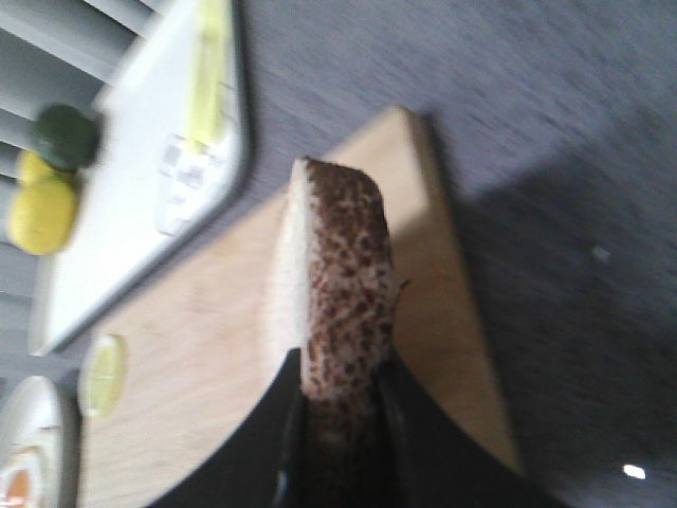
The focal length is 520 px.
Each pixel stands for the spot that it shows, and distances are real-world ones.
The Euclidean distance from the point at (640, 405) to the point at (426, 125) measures 14.4 cm.
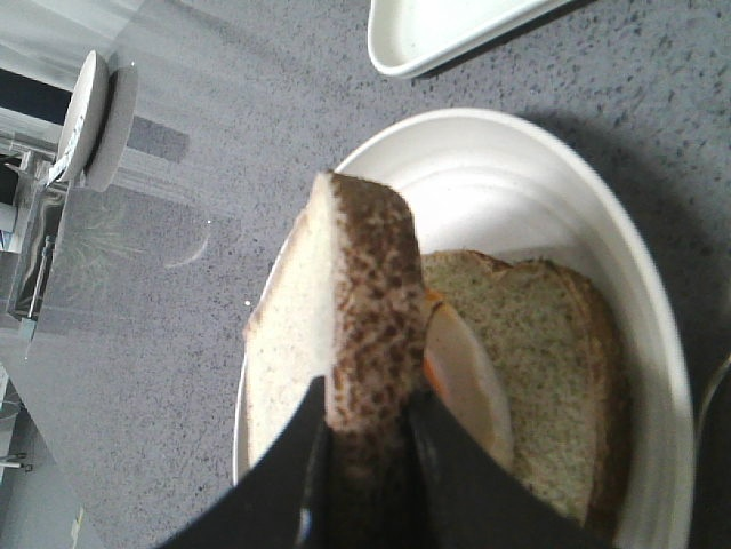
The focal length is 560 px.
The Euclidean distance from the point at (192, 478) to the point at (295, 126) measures 22.5 cm.
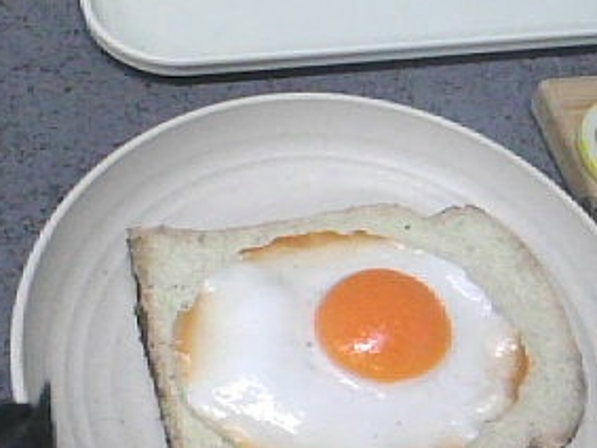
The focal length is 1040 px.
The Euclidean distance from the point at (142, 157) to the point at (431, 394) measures 12.3 cm.
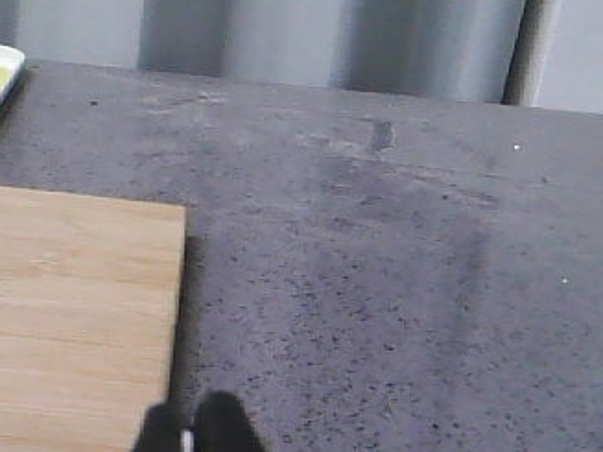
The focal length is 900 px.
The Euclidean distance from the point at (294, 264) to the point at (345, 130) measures 23.2 cm.
